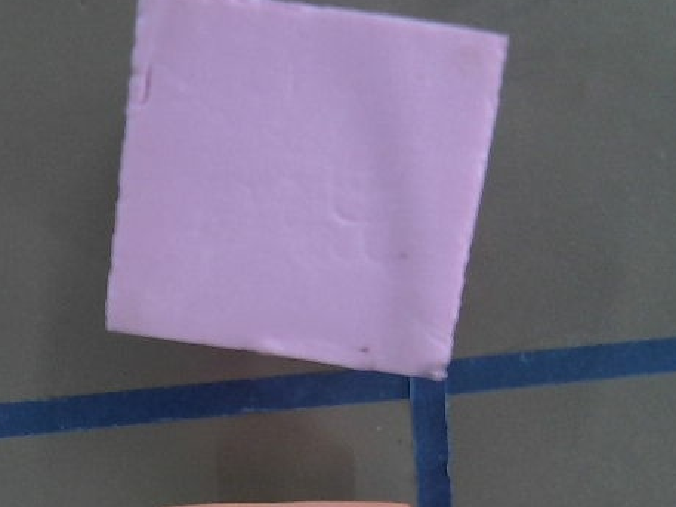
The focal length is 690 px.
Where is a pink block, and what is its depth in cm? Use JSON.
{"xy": [308, 144], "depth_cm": 11.5}
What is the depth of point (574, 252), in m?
0.178
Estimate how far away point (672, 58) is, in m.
0.170
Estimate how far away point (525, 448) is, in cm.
18.6
